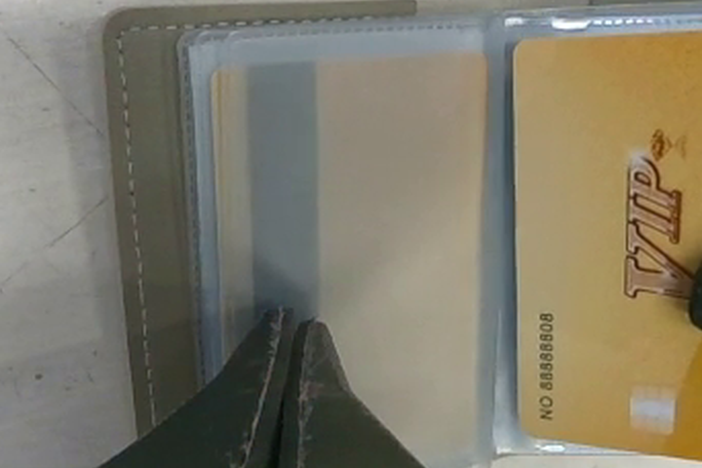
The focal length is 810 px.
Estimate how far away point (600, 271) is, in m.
0.156
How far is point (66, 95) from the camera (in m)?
0.134
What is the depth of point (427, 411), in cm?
16.8
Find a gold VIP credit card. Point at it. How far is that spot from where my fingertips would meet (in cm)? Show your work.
Where the fingertips would meet: at (293, 336), depth ≈ 14.9 cm
Gold VIP credit card: at (633, 152), depth ≈ 14.8 cm
Ahead = object depth − fingertip depth = 14.8 − 14.9 = -0.1 cm
Right of the fingertips ≈ 6.3 cm
Down from the fingertips ≈ -3.4 cm
Total distance = √(ahead² + right² + down²) = √((-0.1)² + 6.3² + (-3.4)²) = 7.2 cm
